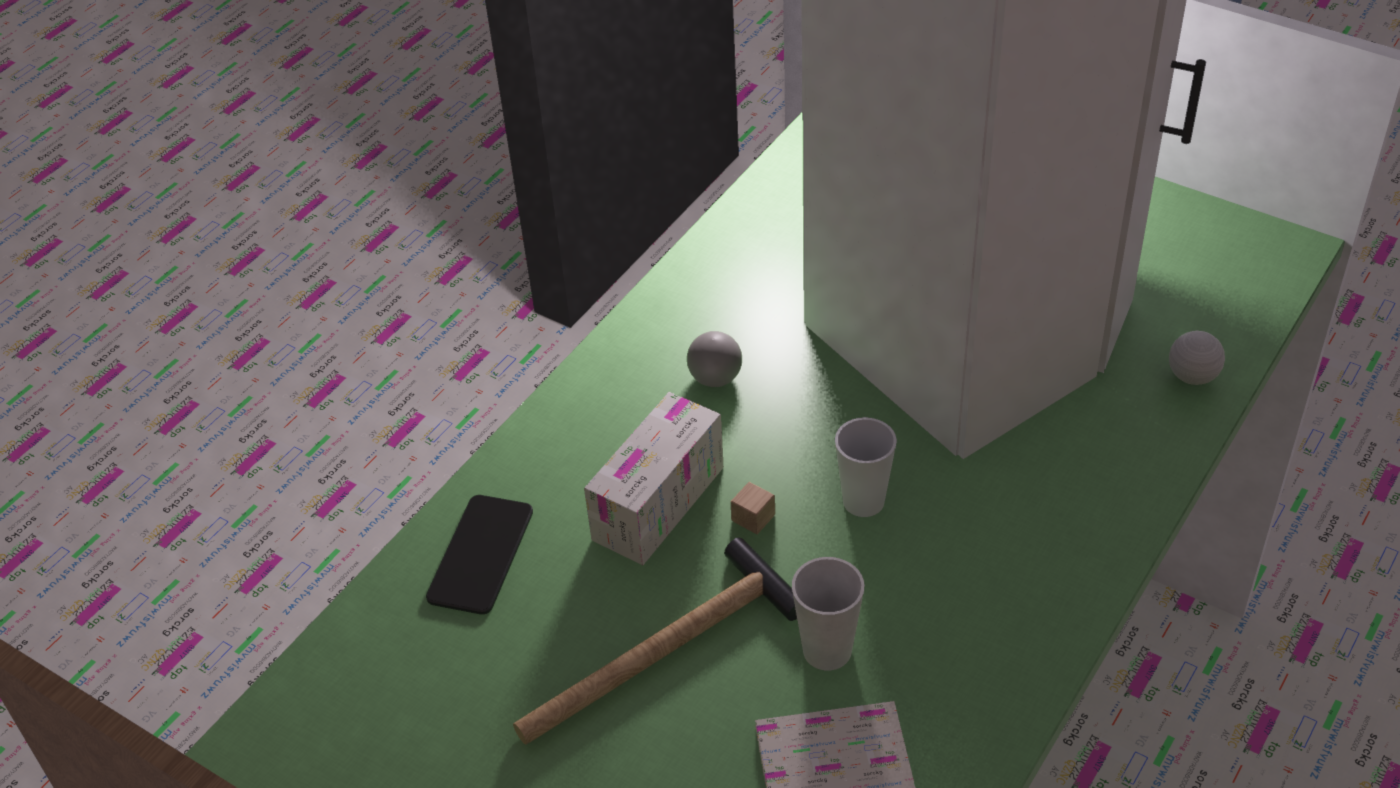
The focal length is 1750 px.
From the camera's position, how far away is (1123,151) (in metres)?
1.822

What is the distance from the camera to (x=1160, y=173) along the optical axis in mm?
2318

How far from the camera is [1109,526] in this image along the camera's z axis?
1921 millimetres

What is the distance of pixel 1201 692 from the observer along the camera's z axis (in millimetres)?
2700

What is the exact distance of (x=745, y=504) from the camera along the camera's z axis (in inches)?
75.64

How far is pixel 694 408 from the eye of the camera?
1.949m

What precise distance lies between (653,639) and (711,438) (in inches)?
9.85

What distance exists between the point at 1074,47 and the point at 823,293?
0.516m

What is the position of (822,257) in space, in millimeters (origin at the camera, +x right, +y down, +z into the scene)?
(143, -159, 2046)

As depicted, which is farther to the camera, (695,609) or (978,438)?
(978,438)

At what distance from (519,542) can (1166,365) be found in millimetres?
793

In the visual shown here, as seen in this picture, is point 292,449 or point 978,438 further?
point 292,449

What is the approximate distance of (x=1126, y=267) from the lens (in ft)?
6.567

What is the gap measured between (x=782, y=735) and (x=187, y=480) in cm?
169.4

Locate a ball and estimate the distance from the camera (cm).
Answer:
(714, 359), 204.8 cm

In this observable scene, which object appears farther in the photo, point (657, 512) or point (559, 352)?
point (559, 352)

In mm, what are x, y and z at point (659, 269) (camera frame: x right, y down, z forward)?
(-52, -159, 2244)

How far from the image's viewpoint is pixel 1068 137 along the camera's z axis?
5.723 ft
